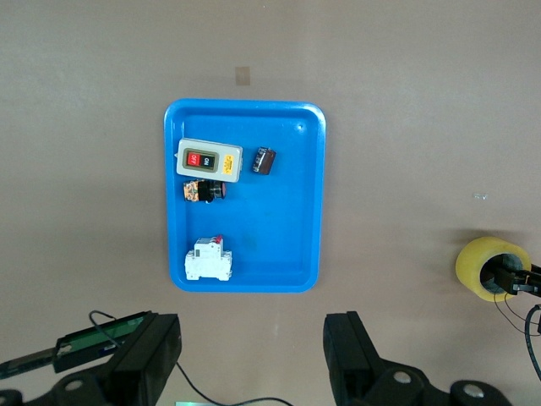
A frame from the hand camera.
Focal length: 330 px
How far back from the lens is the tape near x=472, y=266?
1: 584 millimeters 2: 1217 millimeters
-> 1: 584 millimeters
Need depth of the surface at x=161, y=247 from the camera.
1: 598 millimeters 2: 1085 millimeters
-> 1: 598 millimeters
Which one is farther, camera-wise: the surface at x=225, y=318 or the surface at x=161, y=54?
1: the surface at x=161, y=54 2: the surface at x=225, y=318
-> 2: the surface at x=225, y=318
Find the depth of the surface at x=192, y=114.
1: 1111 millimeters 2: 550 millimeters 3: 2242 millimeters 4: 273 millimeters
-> 2: 550 millimeters
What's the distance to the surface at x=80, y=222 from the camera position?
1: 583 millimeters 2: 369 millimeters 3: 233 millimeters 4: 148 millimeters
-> 1: 583 millimeters
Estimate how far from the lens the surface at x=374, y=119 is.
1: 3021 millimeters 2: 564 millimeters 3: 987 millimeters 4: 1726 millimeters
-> 2: 564 millimeters
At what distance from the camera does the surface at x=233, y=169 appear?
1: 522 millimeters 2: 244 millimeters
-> 1: 522 millimeters
